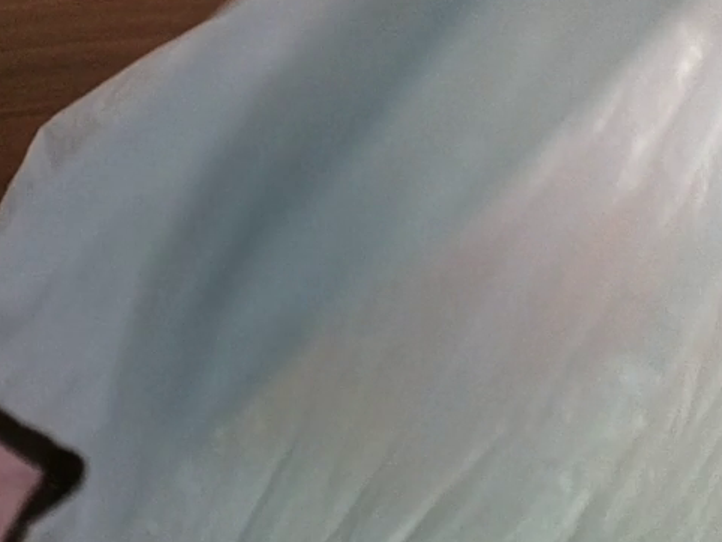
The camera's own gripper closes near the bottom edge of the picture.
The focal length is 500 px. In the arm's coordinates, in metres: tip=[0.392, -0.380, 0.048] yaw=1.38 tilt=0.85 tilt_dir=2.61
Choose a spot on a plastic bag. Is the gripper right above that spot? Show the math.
Plastic bag: pixel (387, 309)
Going straight down, the gripper lands at: (299, 523)
Offset right in the image ~ 0.027 m
Offset up in the image ~ 0.062 m
Image right, in the arm's axes = (cos(yaw), sin(yaw)) = (cos(1.38), sin(1.38)) = (0.190, 0.982)
Image up, in the arm's axes = (-sin(yaw), cos(yaw)) = (-0.982, 0.190)
Move = offset right * image right + offset up * image up = 0.027 * (0.190, 0.982) + 0.062 * (-0.982, 0.190) = (-0.056, 0.038) m
New position = tip + move = (0.392, -0.380) + (-0.056, 0.038) = (0.336, -0.342) m
Length of the move = sqrt((-0.056)**2 + 0.038**2) = 0.068 m
Lined up (within 0.02 m)? 0.068 >= 0.02, so no
